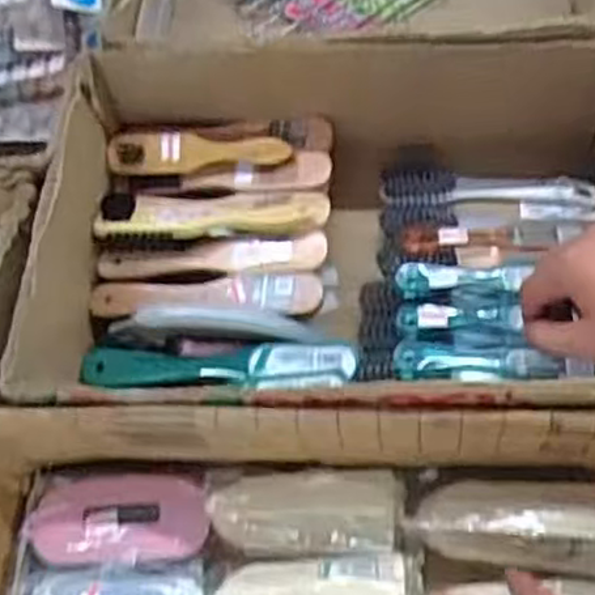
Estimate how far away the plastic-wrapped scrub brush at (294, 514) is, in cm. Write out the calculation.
Opposite edges: (209, 519), (403, 507)
True span parallel to the image plane ≈ 14.0 cm
Span in pixels = √((403 - 209)² + (519 - 507)²) = 194 px
Focal length ≈ 890 px
Distance from the camera = focal length · true span / span in pixels = 890 · 14.0 / 194 = 64.2 cm
